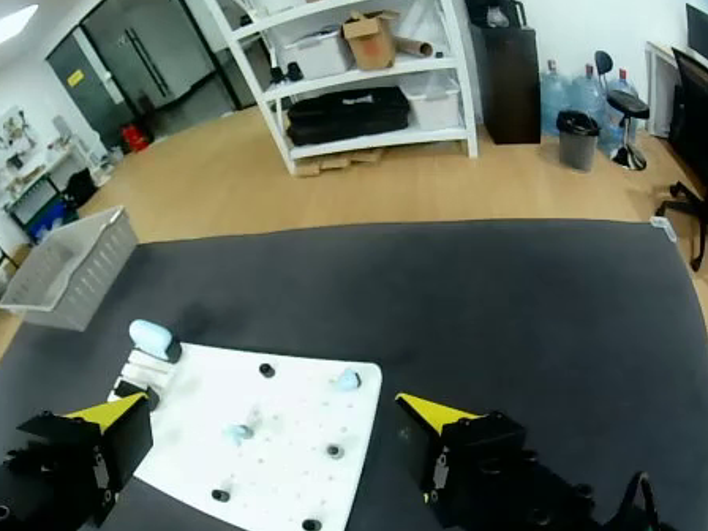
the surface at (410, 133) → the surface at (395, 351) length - 5.8 ft
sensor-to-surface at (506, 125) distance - 5.7 ft
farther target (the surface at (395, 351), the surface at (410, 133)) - the surface at (410, 133)
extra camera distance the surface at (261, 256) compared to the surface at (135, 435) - 1.1 ft
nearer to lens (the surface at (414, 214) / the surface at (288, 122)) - the surface at (414, 214)
